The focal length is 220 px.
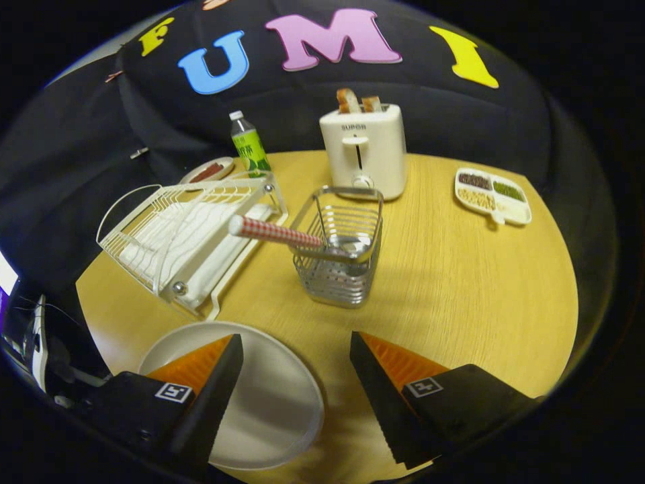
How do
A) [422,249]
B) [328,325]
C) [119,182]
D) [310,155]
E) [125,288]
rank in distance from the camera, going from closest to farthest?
[328,325] < [422,249] < [125,288] < [310,155] < [119,182]

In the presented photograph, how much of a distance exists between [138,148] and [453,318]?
1336 mm

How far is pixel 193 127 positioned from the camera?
0.68 meters

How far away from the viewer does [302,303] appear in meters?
0.24

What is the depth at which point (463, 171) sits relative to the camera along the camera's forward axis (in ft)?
1.22

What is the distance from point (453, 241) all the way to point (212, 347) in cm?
30.8

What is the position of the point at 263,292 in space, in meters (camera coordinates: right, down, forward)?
(-0.072, 0.072, 0.258)

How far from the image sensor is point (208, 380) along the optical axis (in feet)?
0.24

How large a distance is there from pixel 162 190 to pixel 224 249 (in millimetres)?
359

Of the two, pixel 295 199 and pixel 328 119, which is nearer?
pixel 328 119

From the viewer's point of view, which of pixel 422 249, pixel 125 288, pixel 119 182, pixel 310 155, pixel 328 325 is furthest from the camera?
pixel 119 182

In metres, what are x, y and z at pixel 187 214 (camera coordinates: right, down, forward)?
(-0.313, -0.077, 0.441)

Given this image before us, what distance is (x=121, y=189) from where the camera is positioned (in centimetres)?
70.2

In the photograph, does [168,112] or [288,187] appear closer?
[288,187]

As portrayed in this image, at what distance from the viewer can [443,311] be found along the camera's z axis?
0.653 feet

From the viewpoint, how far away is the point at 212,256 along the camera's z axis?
0.991 ft

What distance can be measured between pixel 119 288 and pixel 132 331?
0.504 ft

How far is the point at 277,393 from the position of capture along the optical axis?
0.16 meters

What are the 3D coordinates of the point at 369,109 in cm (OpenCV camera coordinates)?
(8.2, -24.3, 28.5)

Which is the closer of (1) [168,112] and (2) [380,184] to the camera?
(2) [380,184]

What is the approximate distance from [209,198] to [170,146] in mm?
651

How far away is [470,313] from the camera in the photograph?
188mm

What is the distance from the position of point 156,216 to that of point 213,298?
16.30 inches
